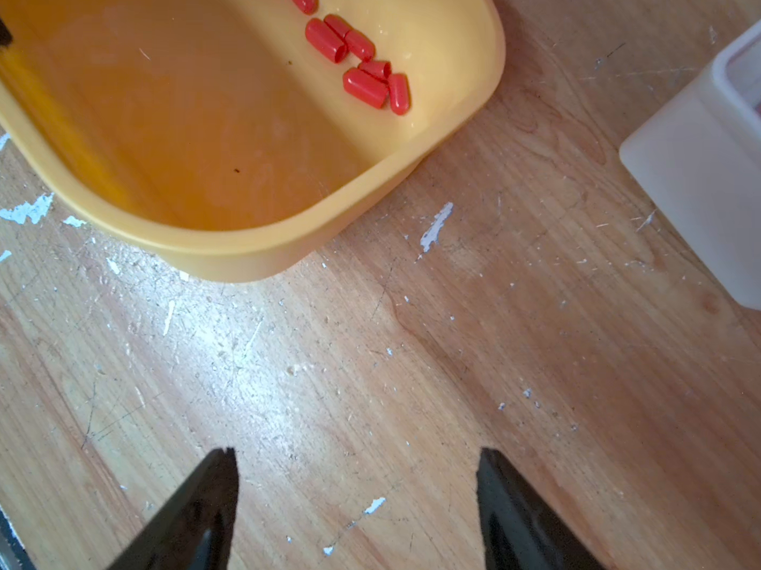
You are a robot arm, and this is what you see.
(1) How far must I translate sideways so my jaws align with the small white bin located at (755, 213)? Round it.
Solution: Approximately 6 in to the right.
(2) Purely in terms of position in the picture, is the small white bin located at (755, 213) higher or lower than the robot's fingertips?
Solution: In the picture, the small white bin located at (755, 213) appears higher than the robot's fingertips.
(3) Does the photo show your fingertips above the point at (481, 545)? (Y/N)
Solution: Y.
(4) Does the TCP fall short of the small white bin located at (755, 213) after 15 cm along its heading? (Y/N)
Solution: N.
